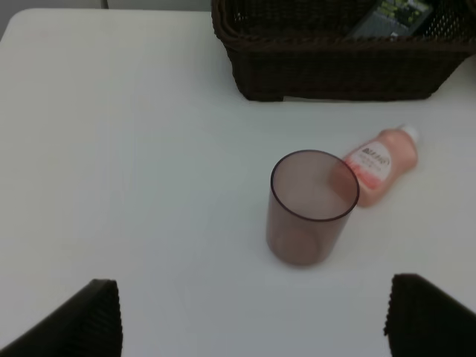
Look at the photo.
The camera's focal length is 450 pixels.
Operator question: is the mauve cup located at (314, 186) on the right of the gripper?

yes

In the image seen by the wrist camera, must the arm shift upward or downward to aim at the dark basket located at (288, 47)? Use a full sentence.

To face the dark basket located at (288, 47) head-on, the arm should shift in its camera frame up.

from the fingertips, is the pink bottle located at (389, 155) under 20 centimetres away

no

Is the dark basket located at (288, 47) further left than the gripper is?

no

What is the remaining forward travel for the fingers to reach the mauve cup located at (314, 186)? Round it. Use a full sentence.

Projected onto the approach axis, the distance from the fingertips to the mauve cup located at (314, 186) comes to 25 centimetres.

